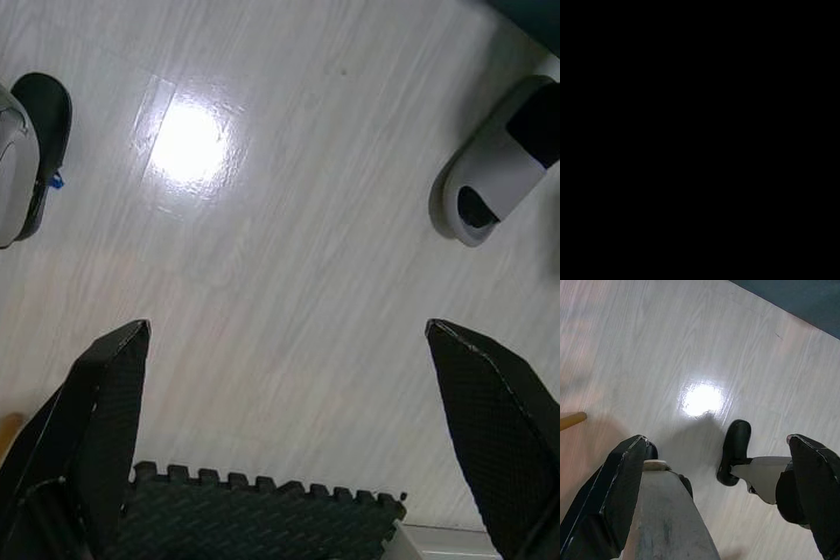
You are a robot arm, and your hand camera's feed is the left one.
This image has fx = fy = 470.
Let me know the depth of the pale floor at (284, 210). Round it. Say it as you would aloud.
Sixty-three centimetres.

Between point (290, 79) and the pale floor at (284, 210), what's the distance? Round it. Say it as you would aloud.
Sixteen centimetres.

How far does the camera sit from point (125, 539)? Round it. Say it as you would aloud.
Seventy centimetres.

